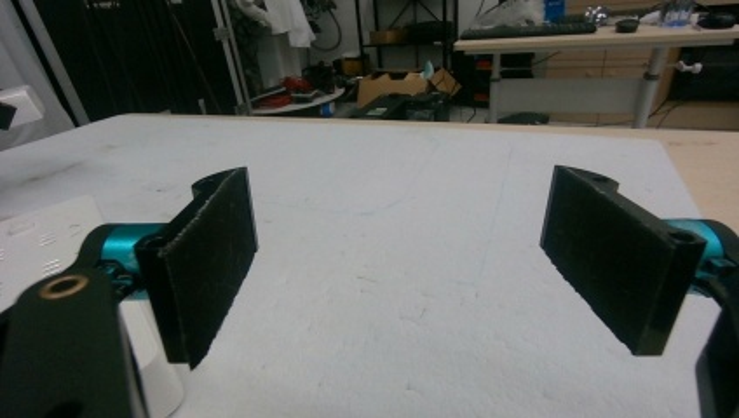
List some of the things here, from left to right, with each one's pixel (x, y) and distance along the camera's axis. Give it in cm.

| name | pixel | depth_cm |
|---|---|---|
| white plastic object | [28, 107] | 35.6 |
| black curtain | [119, 56] | 128.0 |
| cardboard box | [377, 84] | 253.5 |
| cardboard box | [393, 35] | 300.1 |
| white desk | [398, 269] | 22.4 |
| black metal shelf | [447, 54] | 274.2 |
| black keyboard | [567, 28] | 125.5 |
| white desk | [598, 96] | 162.1 |
| black computer mouse | [624, 25] | 116.2 |

